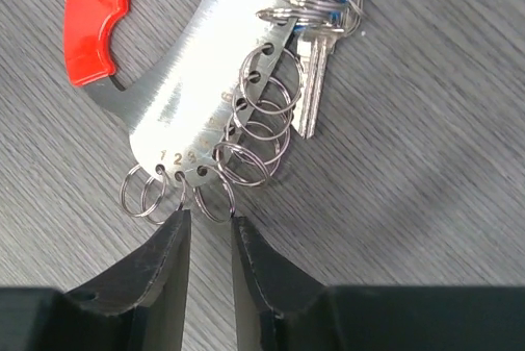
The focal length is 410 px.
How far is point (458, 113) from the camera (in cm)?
12.6
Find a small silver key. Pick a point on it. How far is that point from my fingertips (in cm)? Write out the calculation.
Where the fingertips would meet: pixel (208, 226), depth ≈ 14.9 cm
Small silver key: pixel (316, 44), depth ≈ 13.2 cm
Ahead = object depth - fingertip depth = 13.2 - 14.9 = -1.7 cm
Right of the fingertips ≈ 3.6 cm
Down from the fingertips ≈ -6.1 cm
Distance = √(ahead² + right² + down²) = √((-1.7)² + 3.6² + (-6.1)²) = 7.3 cm
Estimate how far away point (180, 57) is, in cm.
14.7
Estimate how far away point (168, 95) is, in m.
0.151
